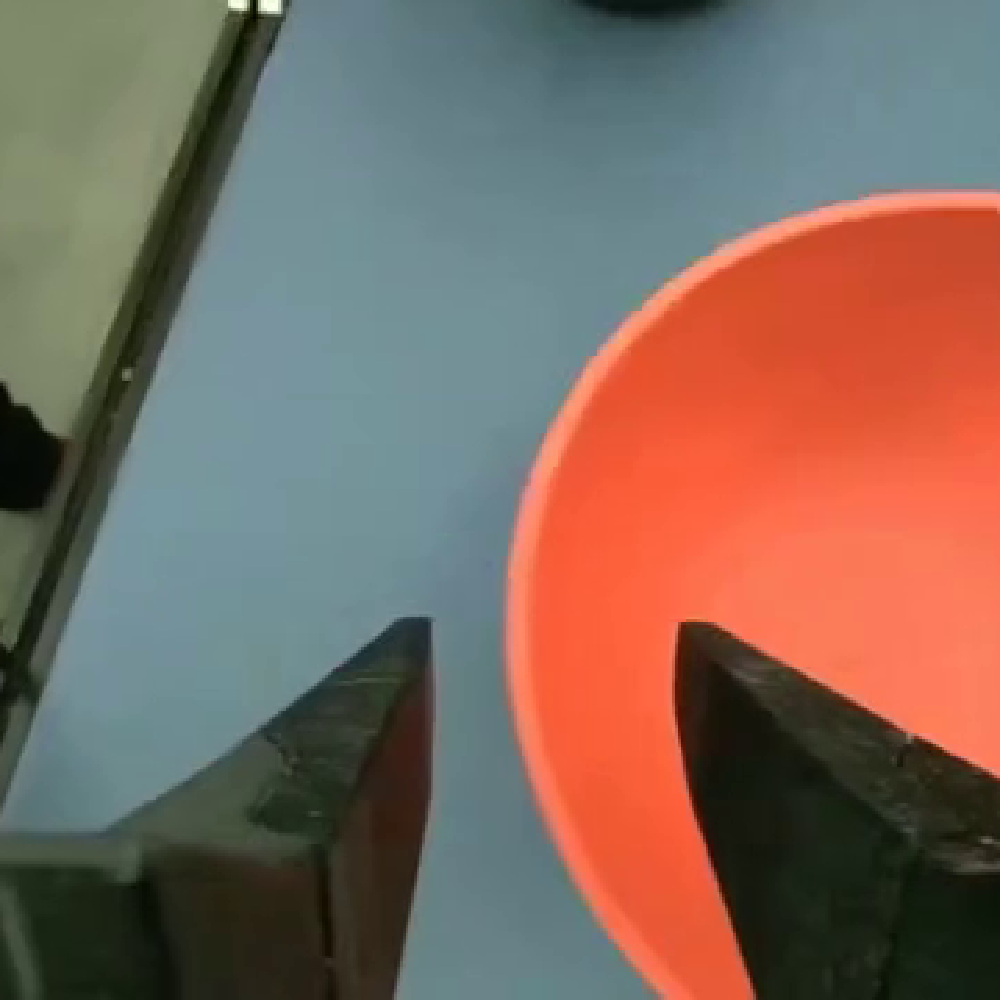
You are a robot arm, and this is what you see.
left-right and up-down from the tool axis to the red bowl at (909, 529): Right 0.094 metres; down 0.024 metres.
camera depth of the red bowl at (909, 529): 0.211 metres.
